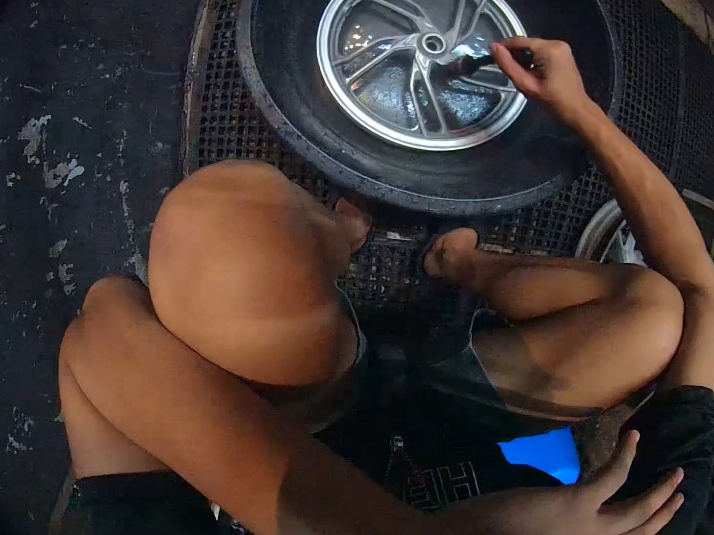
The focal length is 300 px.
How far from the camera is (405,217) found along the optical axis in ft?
2.176

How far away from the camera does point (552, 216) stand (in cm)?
60.5

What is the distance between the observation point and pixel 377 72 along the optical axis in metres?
0.469

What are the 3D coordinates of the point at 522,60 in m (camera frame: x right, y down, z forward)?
(0.171, -0.224, 0.231)

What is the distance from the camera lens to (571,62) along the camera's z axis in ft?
0.675

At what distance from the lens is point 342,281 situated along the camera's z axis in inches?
27.25

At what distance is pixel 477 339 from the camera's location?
34.0 cm

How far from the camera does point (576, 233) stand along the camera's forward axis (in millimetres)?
613

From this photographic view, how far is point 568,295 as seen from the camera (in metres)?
0.269

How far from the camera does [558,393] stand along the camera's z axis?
8.56 inches
